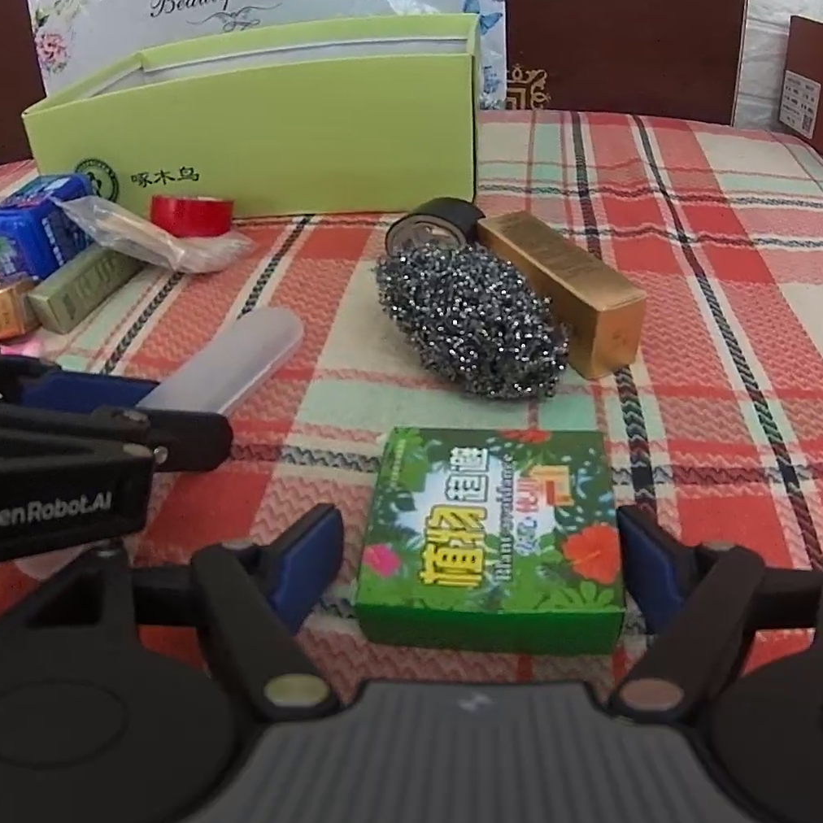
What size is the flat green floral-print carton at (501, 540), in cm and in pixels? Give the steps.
Real size ~ 5.4 cm
Edge pixels: (363, 539), (617, 542)
Size in pixels = sqrt((617 - 363)**2 + (542 - 539)**2) = 254 px
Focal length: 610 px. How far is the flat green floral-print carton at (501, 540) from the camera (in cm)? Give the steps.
Depth = focal length * real size / size in pixels = 610 * 5.4 / 254 = 13.0 cm
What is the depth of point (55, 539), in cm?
9.1
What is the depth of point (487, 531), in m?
0.12
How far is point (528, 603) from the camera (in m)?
0.11
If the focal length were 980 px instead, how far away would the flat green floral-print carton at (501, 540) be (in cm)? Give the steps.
Depth = focal length * real size / size in pixels = 980 * 5.4 / 254 = 20.8 cm
